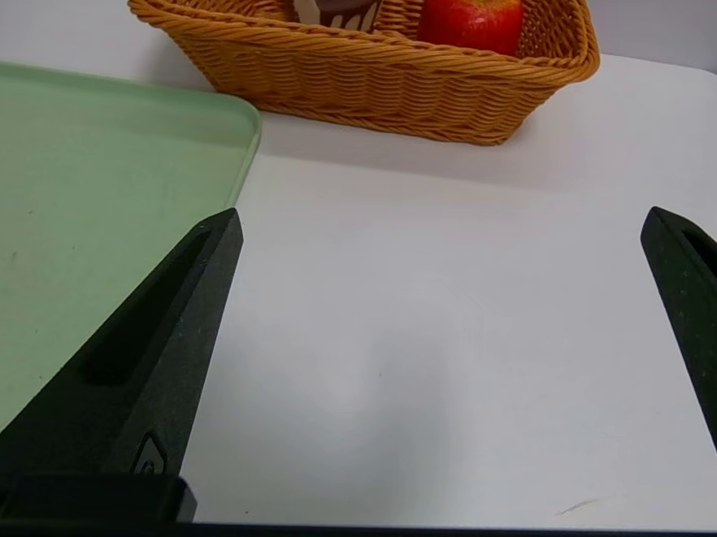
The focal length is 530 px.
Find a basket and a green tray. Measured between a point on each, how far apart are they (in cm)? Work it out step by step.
Basket: pixel (377, 80), depth ~ 34.3 cm
Green tray: pixel (52, 176), depth ~ 32.7 cm
Difference across the image ~ 21.2 cm
Depth difference = 34.3 - 32.7 = 1.6 cm
Straight-line distance = sqrt(difference across the image**2 + depth difference**2) = sqrt(21.2**2 + 1.6**2) = 21.3 cm
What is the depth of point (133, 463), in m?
0.074
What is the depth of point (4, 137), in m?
0.344
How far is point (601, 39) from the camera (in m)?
0.502
